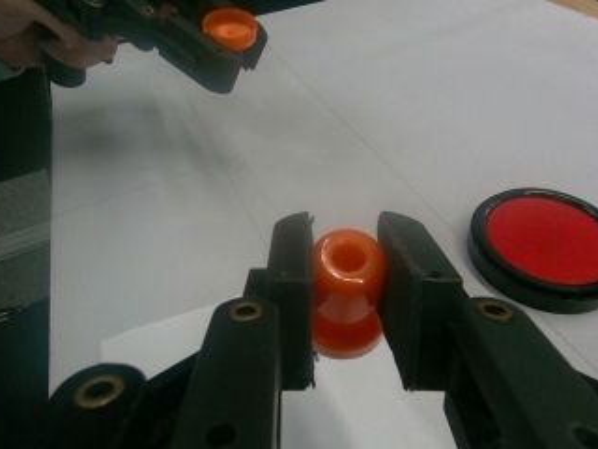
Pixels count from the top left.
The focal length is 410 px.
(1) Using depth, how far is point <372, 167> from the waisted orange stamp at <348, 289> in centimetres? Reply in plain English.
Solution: Measured point to point, point <372, 167> and the waisted orange stamp at <348, 289> are 18.3 cm apart.
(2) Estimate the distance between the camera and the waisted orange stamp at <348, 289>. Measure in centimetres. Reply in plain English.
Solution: The waisted orange stamp at <348, 289> sits 8.1 cm from the camera.
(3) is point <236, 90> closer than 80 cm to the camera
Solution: Yes
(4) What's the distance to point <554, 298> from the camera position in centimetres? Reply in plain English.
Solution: Along the camera's viewing axis, point <554, 298> is 16.5 cm out.
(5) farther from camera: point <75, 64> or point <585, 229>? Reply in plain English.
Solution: Measured from the camera, the farther of point <75, 64> and point <585, 229> is point <75, 64>.
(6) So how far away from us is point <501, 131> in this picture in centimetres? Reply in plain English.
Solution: Relative to the camera, point <501, 131> sits at a depth of 26.7 cm.
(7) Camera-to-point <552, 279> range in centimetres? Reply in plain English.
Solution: The depth at point <552, 279> is 17.0 cm.
